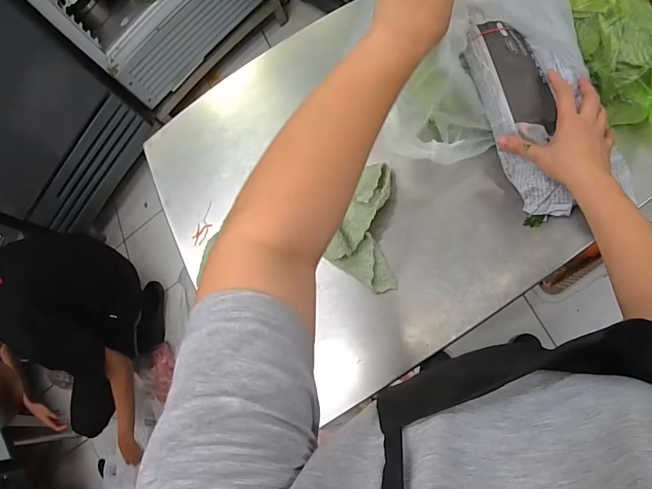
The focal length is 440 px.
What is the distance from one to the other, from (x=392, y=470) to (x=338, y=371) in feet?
0.95

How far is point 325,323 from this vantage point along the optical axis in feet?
1.63

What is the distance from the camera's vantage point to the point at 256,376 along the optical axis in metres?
0.20

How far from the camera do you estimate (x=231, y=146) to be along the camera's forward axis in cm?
60.6

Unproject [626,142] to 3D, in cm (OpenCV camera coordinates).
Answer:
(37.3, -13.7, 44.8)

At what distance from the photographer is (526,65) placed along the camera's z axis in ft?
1.38

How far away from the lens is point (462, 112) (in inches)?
17.87

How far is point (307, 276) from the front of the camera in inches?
10.94

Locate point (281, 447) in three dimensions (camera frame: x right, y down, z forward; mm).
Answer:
(-25, 90, 183)

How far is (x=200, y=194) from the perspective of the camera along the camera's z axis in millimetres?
596

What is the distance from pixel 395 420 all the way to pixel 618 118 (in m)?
0.44

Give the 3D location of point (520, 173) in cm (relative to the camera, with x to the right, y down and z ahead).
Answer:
(21.3, -8.0, 44.5)

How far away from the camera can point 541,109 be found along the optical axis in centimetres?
41.7

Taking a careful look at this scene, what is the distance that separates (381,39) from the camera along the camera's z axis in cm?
30.4
